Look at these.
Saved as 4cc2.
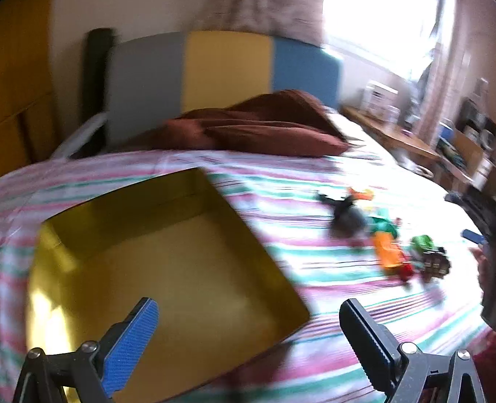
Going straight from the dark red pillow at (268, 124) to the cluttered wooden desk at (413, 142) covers 103 cm.
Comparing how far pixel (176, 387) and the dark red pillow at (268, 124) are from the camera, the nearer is pixel (176, 387).
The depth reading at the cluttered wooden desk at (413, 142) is 101 cm.
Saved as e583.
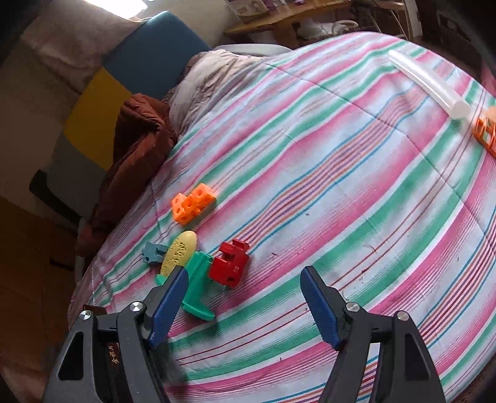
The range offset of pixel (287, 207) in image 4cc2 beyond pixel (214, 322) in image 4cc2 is 17 cm.
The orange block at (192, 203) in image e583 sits 24 cm from the camera.
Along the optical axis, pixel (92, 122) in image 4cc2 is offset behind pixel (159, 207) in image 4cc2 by 41 cm.
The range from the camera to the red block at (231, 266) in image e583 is 17 cm.
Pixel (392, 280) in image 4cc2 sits 28 cm from the camera.
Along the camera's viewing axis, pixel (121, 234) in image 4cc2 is 29 cm out.
